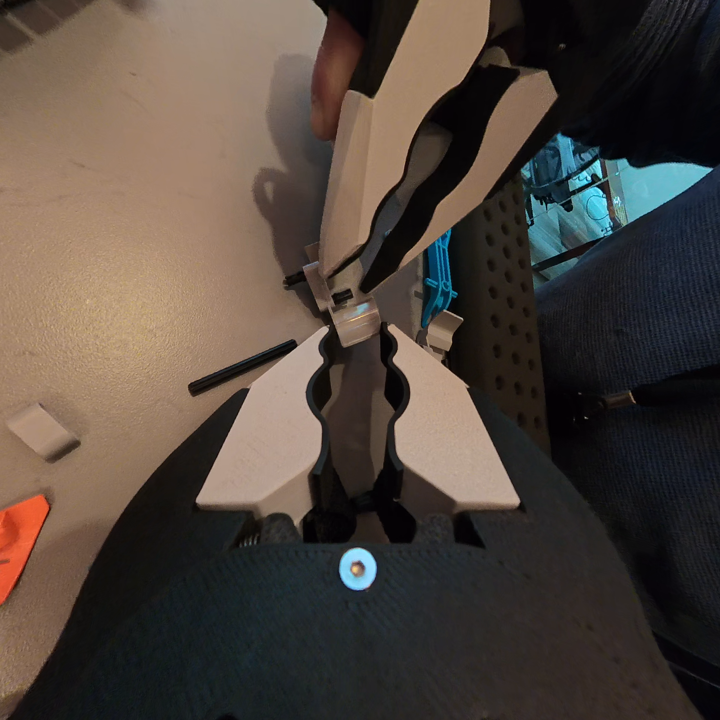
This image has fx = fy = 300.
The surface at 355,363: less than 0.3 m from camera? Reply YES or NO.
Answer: YES.
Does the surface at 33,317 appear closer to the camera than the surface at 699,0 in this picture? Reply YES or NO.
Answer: YES.
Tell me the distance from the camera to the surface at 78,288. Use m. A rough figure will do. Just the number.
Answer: 0.10
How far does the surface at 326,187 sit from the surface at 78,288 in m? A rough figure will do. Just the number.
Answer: 0.13
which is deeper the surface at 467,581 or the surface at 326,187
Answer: surface at 326,187
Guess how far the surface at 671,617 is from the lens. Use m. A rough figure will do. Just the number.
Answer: 0.18
